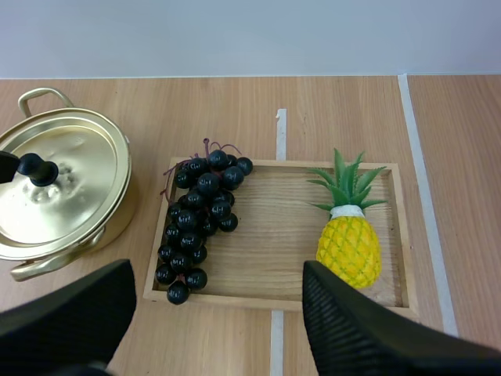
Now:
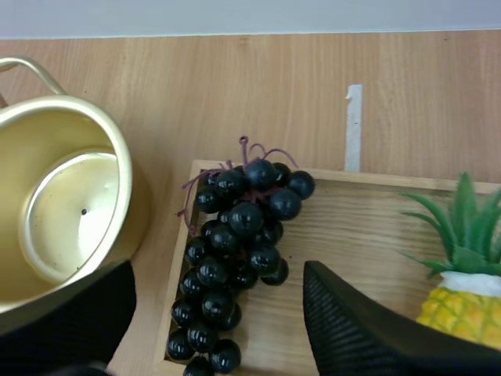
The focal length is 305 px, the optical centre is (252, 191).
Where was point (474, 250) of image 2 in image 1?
[344, 190]
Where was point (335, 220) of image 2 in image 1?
[269, 193]
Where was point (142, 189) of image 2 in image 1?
[133, 180]
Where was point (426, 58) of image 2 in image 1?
[326, 92]
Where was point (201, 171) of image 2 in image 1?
[177, 163]
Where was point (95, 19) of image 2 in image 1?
[96, 65]
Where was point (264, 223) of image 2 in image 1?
[220, 188]
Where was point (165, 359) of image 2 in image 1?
[153, 288]
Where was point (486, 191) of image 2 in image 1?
[359, 168]
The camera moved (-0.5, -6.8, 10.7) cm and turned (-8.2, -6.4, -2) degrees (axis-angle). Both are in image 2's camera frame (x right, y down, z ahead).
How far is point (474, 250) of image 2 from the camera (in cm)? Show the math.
In image 1: (344, 190)
Lens distortion: small
Corrected for the turn = (344, 190) rotated by (8.2, 6.4, 2) degrees = (385, 149)
Disparity in y = 149 - 250 = -101 px
Pixels from centre = 149 - 191 = -42 px
Depth = (focal length * move down - pixels from centre * move ahead) / disparity = (305 * (-6.8) - (-42) * 10.7) / (-101) = (-2074 - (-449.4)) / (-101) = -1624.6 / (-101) = 16.1 cm
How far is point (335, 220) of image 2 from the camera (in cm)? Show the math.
In image 1: (269, 193)
Lens distortion: small
Corrected for the turn = (269, 193) rotated by (8.2, 6.4, 2) degrees = (305, 150)
Disparity in y = 150 - 220 = -70 px
Pixels from centre = 150 - 191 = -41 px
Depth = (focal length * move down - pixels from centre * move ahead) / disparity = (305 * (-6.8) - (-41) * 10.7) / (-70) = (-2074 - (-438.7)) / (-70) = -1635.3 / (-70) = 23.4 cm
